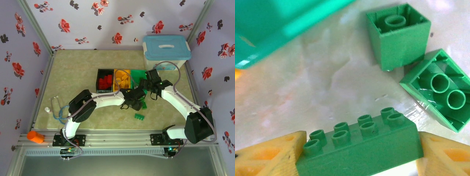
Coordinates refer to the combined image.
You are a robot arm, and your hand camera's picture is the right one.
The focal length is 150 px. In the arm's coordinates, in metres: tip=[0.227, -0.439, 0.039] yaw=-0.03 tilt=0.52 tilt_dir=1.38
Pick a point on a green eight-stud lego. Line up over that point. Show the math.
Green eight-stud lego: pixel (359, 139)
Spot straight below the gripper: (360, 130)
Gap right in the picture ≈ -0.002 m
Gap up in the picture ≈ 0.002 m
Picture right, in the arm's axes = (cos(yaw), sin(yaw)) = (cos(-0.03), sin(-0.03)) = (1.000, -0.030)
Picture up, in the arm's axes = (-sin(yaw), cos(yaw)) = (0.030, 1.000)
Move = gap right × picture right + gap up × picture up = -0.002 × (1.000, -0.030) + 0.002 × (0.030, 1.000) = (-0.002, 0.002) m
Goal = tip + move = (0.227, -0.439) + (-0.002, 0.002) = (0.225, -0.437) m
Distance to move = √((-0.002)² + 0.002²) = 0.003 m
Lined up before moving (within 0.02 m)? 0.003 < 0.02, so yes
